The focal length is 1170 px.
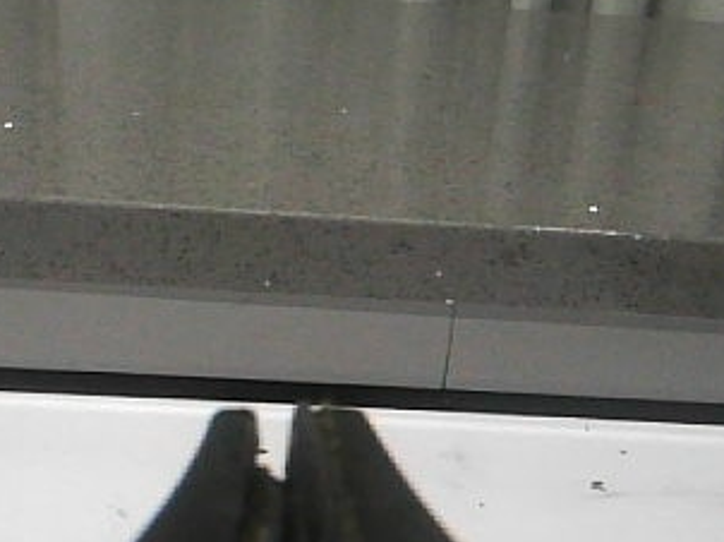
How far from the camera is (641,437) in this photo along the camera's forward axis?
55.9cm

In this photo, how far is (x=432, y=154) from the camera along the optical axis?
62.6 cm

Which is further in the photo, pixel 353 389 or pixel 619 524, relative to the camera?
pixel 353 389

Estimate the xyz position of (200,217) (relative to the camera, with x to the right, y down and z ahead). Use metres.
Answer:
(-0.072, -0.024, 0.516)

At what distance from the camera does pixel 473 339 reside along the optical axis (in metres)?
0.559

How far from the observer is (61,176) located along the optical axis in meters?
0.537

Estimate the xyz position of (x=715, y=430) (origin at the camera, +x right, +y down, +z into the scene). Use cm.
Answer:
(16.7, 7.5, 57.3)

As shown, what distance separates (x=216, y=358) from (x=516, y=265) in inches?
5.76

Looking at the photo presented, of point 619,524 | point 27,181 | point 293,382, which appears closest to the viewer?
point 619,524

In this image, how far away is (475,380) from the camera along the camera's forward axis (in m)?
0.572

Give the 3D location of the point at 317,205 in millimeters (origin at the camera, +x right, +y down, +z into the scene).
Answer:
(-20, -30, 534)

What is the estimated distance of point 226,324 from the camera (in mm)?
545

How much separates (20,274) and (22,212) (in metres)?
0.031

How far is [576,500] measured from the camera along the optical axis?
505mm

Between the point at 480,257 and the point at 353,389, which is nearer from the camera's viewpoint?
the point at 480,257

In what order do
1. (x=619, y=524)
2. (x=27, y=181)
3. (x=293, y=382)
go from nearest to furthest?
(x=619, y=524)
(x=27, y=181)
(x=293, y=382)

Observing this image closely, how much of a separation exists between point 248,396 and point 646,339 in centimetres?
19.0

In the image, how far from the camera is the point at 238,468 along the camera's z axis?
10.8 cm

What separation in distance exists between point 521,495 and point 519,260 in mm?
104

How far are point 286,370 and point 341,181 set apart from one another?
9.6 centimetres

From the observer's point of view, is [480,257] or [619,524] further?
[480,257]

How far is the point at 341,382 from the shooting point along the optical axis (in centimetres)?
56.7

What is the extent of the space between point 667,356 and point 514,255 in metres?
0.098
